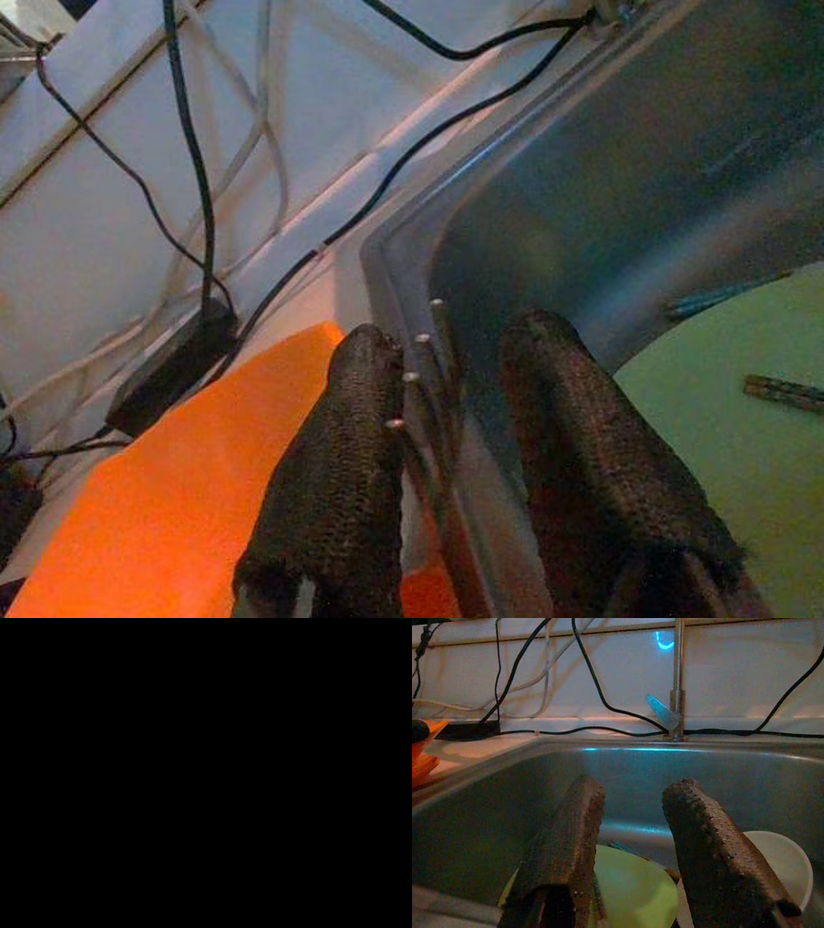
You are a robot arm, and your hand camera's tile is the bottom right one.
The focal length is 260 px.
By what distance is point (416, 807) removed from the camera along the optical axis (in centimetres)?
25.0

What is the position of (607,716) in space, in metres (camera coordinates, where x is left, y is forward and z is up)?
(0.021, 0.540, 0.109)

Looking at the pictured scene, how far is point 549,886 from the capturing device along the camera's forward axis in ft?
0.182

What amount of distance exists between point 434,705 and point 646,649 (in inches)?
20.83

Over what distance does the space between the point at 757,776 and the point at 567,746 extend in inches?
12.79

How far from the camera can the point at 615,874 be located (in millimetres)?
387

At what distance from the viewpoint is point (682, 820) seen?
0.274 feet

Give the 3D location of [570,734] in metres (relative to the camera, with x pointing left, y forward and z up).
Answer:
(0.100, 0.555, 0.074)

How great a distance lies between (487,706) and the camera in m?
0.589

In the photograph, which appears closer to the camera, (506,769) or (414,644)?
(506,769)

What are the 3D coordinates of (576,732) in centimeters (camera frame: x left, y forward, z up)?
(8.7, 55.8, 8.0)

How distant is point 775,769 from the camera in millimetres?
392

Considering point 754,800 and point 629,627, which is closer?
point 754,800

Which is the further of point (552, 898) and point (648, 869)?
point (648, 869)

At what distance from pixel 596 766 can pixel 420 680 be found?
504 millimetres

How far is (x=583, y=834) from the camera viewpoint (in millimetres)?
67

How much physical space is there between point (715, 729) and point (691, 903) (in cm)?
46.4

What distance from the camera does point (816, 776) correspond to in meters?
0.357

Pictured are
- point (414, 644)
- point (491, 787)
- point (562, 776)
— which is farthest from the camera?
point (414, 644)

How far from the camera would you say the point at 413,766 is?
0.942ft

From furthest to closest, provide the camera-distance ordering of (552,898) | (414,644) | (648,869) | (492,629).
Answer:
(414,644) > (492,629) > (648,869) > (552,898)

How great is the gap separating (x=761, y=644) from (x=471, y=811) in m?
0.513

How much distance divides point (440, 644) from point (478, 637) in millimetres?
107
